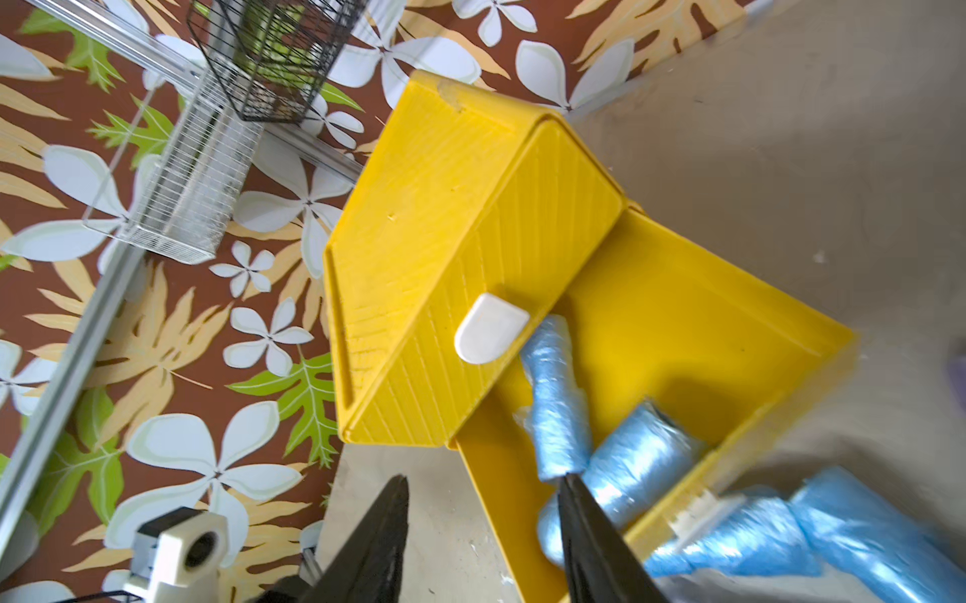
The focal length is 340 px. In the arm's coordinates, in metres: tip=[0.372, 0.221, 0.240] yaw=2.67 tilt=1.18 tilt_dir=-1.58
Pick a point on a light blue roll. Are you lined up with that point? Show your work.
Light blue roll: pixel (649, 453)
Going straight down, the gripper lands at: (664, 500)
Error right in the image ≈ 0.001 m
Error up in the image ≈ 0.020 m
Image right, in the arm's axes = (cos(yaw), sin(yaw)) = (cos(2.67), sin(2.67)) = (-0.891, 0.454)
Image up, in the arm's axes = (-sin(yaw), cos(yaw)) = (-0.454, -0.891)
Move = error right × image right + error up × image up = 0.001 × (-0.891, 0.454) + 0.020 × (-0.454, -0.891) = (-0.010, -0.017) m
Goal = tip + move = (0.372, 0.221) + (-0.010, -0.017) = (0.362, 0.204) m
Length of the move = √((-0.010)² + (-0.017)²) = 0.01972 m
Lined up (within 0.02 m)? 0.01972 < 0.02, so yes
